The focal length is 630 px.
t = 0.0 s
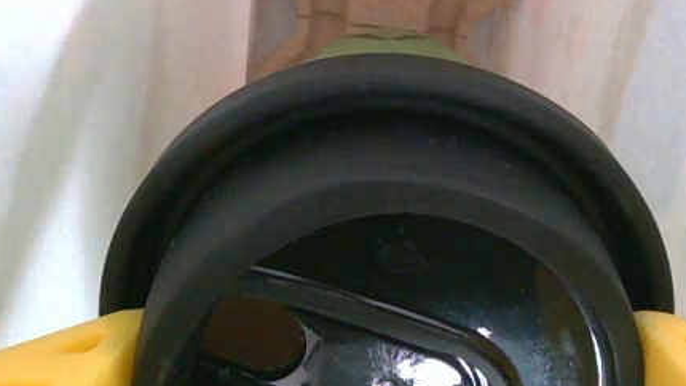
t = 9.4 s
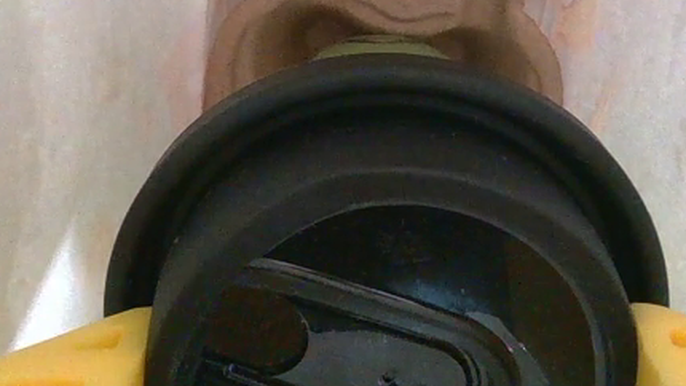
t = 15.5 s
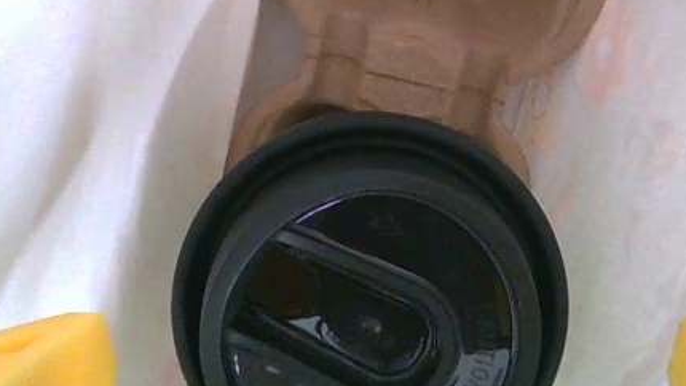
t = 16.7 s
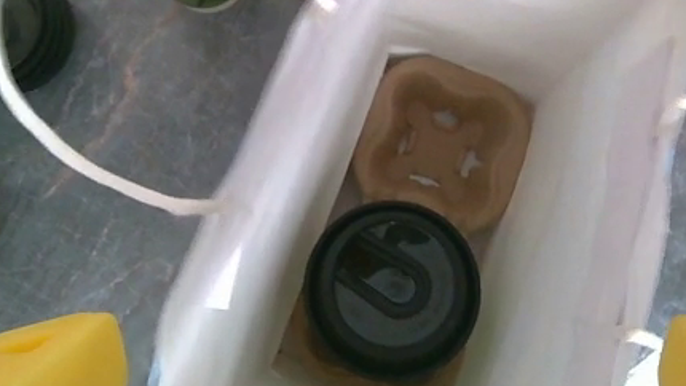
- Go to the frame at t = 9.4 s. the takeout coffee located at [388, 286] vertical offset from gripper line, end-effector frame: Up 0.7 inches
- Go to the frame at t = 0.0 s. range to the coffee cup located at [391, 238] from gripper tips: 0.9 inches
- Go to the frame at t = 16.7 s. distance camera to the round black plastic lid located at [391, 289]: 12.1 inches
